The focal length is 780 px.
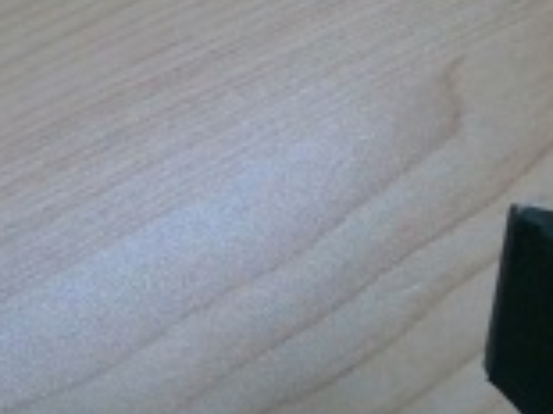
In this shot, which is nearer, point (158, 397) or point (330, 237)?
point (158, 397)

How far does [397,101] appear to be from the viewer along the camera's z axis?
0.529 ft

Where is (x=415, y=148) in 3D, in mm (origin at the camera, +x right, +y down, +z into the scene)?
(25, -11, 156)

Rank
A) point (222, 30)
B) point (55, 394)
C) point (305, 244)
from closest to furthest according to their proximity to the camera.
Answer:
point (55, 394) → point (305, 244) → point (222, 30)

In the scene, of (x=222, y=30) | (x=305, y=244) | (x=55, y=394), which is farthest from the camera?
(x=222, y=30)

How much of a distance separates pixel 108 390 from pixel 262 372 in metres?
0.025

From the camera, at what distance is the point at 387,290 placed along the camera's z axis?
14.0 cm

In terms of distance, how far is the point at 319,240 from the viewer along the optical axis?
142 millimetres

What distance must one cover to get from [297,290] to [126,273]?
30 mm

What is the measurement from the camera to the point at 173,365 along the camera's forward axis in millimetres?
126

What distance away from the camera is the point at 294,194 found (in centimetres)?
14.6

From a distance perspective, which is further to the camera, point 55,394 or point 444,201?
point 444,201

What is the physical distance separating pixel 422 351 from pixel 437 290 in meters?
0.012

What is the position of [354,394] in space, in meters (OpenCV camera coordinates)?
(0.012, 0.030, 0.129)

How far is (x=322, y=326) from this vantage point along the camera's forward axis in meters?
0.134

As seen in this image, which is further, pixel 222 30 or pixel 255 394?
pixel 222 30

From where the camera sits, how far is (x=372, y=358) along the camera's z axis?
13.3 centimetres

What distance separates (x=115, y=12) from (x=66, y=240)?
55 mm

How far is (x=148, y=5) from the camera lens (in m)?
0.164

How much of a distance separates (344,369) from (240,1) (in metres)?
0.082

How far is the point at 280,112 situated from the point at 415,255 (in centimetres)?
3.8

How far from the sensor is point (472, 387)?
134mm

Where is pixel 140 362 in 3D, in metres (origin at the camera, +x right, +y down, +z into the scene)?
(-0.022, 0.025, 0.125)
